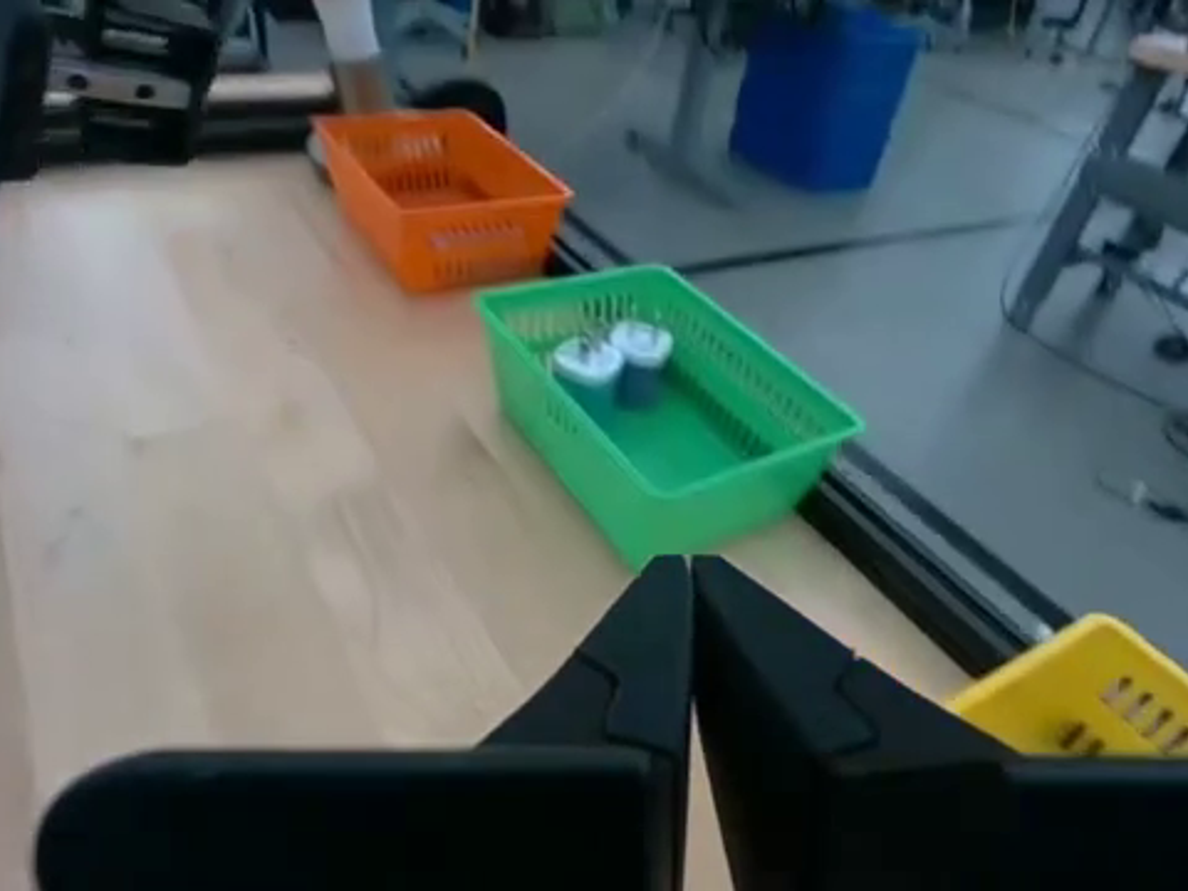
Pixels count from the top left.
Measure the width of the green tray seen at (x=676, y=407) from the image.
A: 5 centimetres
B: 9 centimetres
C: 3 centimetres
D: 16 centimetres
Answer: D: 16 centimetres
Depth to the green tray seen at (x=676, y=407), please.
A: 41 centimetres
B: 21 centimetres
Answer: A: 41 centimetres
